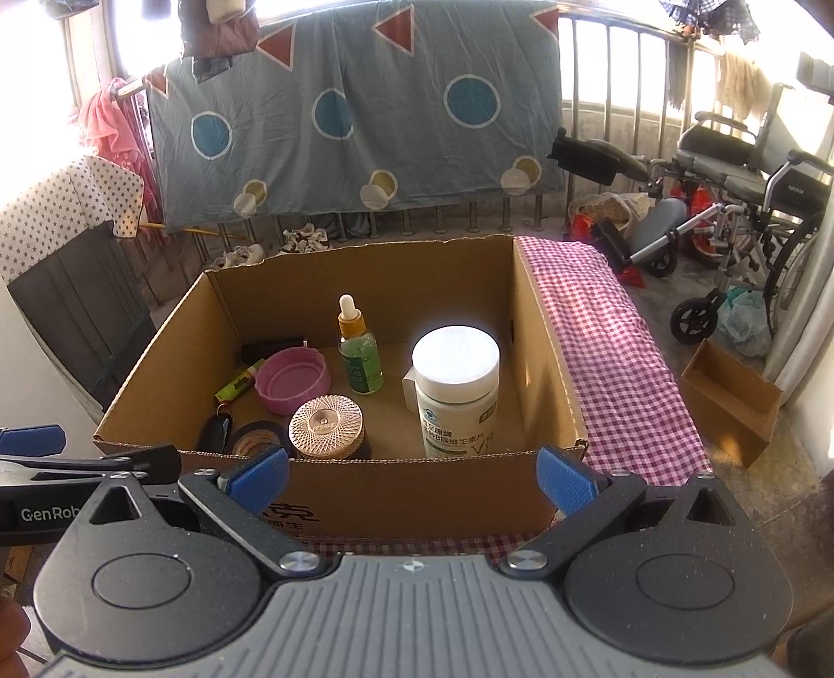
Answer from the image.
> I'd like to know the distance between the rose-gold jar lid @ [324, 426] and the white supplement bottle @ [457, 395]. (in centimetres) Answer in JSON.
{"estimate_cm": 11}
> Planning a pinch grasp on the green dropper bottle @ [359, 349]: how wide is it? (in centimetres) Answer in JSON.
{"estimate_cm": 3}
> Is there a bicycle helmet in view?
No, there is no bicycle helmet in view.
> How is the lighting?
Bright daylight comes from behind, overexposing parts of the background.
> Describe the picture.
A gripper faces an open cardboard box holding bottles and small items, with hanging laundry and a wheelchair behind it.
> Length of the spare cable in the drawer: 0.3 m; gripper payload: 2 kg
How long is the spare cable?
0.3 m
